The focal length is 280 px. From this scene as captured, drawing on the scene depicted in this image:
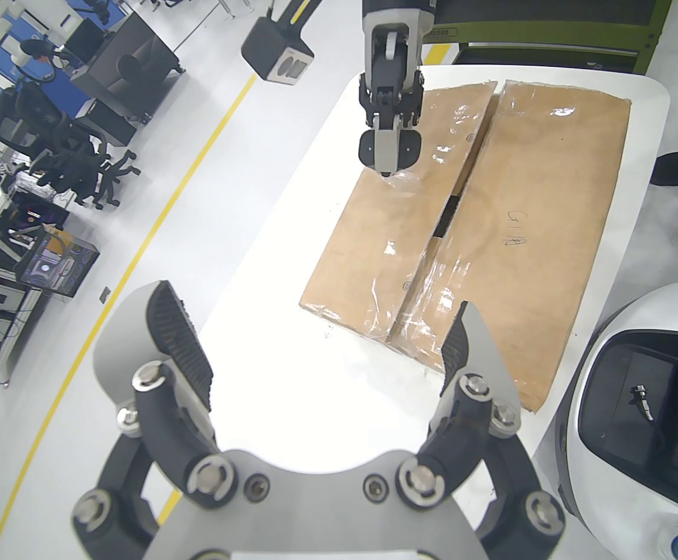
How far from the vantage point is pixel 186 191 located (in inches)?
80.81

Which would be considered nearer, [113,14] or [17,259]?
[17,259]

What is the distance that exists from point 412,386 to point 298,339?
0.207 m

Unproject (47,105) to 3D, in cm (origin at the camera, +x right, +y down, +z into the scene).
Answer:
(-249.6, -151.3, 209.2)

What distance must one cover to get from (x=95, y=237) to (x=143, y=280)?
1192 millimetres

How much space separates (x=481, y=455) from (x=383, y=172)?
0.853 ft

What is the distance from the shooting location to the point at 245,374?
1.685 ft

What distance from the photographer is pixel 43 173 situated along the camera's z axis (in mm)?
2484

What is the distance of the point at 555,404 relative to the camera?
0.328 metres

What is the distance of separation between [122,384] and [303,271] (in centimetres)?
47.6

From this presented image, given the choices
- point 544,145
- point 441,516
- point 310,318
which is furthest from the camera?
point 310,318

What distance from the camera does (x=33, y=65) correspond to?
98.64 inches

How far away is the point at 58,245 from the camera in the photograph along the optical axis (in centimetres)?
211.3

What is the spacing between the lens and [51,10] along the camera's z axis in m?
2.125

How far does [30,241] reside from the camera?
2.190m

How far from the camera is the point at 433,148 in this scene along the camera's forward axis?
1.068ft

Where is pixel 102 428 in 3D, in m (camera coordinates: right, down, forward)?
(-1.478, 0.924, 1.541)

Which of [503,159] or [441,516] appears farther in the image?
[503,159]

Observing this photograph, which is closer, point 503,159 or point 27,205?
point 503,159

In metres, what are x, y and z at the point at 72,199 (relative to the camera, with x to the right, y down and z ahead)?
(-3.217, -0.993, 3.065)

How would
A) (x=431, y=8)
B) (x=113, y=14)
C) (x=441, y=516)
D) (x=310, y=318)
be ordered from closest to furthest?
(x=441, y=516)
(x=431, y=8)
(x=310, y=318)
(x=113, y=14)

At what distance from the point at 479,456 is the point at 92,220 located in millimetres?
3695

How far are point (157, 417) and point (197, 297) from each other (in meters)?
1.733
